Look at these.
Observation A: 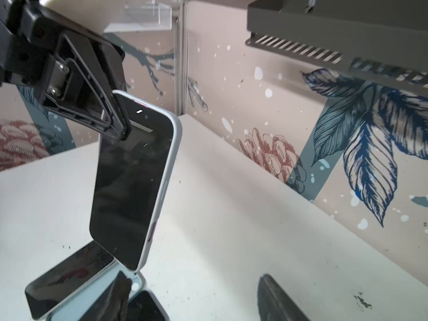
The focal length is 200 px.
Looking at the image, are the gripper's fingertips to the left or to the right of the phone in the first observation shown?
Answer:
right
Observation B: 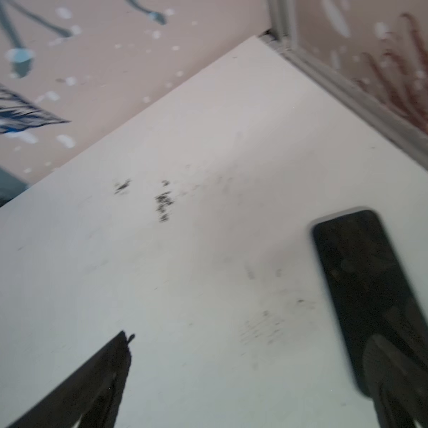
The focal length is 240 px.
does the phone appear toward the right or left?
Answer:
right
